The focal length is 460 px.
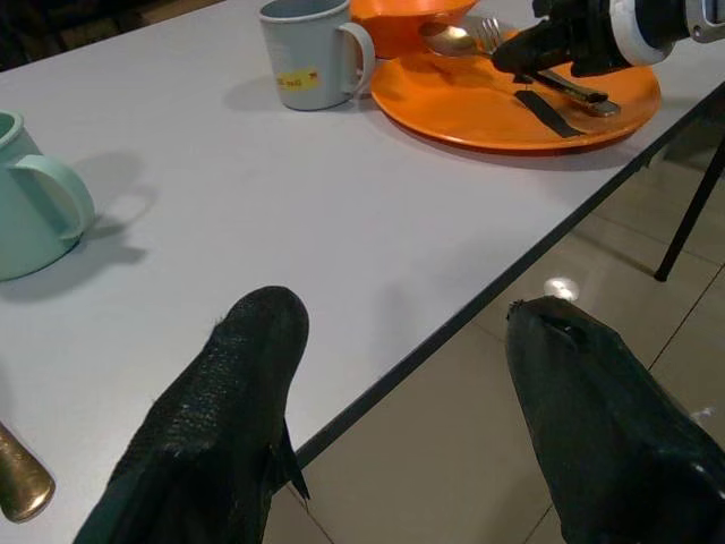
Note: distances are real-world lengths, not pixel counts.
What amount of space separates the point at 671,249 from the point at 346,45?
98.1 centimetres

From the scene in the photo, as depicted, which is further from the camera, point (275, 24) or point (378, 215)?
point (275, 24)

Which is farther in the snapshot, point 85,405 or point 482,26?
point 482,26

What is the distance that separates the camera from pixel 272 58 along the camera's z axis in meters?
0.398

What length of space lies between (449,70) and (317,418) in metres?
0.357

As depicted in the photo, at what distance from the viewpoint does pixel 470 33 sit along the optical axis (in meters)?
0.425

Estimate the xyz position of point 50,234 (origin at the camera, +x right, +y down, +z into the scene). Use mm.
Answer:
(-203, -27, 291)

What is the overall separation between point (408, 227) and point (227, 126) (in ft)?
0.725

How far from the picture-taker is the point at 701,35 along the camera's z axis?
0.248 metres

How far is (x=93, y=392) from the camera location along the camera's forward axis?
0.231 m

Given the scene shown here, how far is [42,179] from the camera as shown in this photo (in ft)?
0.885

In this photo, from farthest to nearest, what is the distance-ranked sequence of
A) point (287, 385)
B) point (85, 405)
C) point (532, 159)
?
point (532, 159) > point (85, 405) > point (287, 385)

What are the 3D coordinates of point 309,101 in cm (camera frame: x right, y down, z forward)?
(-5.3, -15.6, 41.1)

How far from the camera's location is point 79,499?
0.195m

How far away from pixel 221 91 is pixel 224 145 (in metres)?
0.117

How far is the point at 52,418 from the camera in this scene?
8.77 inches

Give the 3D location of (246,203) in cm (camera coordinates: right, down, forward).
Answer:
(-8.8, -5.2, 33.2)

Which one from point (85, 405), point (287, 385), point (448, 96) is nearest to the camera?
point (287, 385)

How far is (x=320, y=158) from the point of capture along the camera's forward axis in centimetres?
36.3

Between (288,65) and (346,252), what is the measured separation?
20.2 centimetres

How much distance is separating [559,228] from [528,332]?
0.219m

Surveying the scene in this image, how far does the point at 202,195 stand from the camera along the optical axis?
1.128 ft

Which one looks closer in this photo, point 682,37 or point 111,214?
point 682,37
